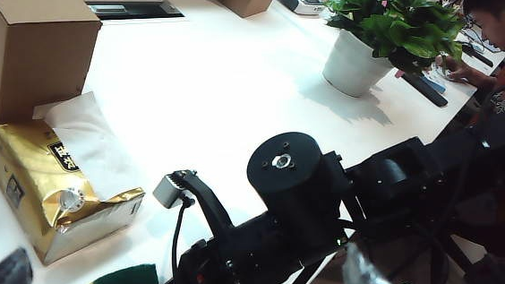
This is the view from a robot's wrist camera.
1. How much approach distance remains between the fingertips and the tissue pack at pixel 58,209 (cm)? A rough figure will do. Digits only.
21
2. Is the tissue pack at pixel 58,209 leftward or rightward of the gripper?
left
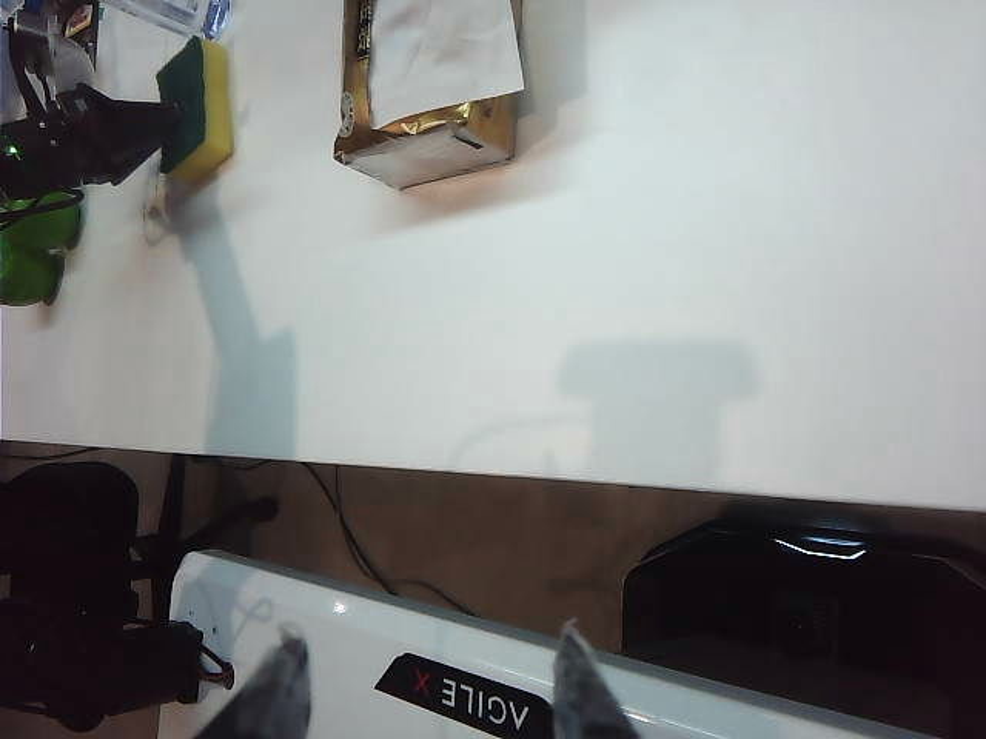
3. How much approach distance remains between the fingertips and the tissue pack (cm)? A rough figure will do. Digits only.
32
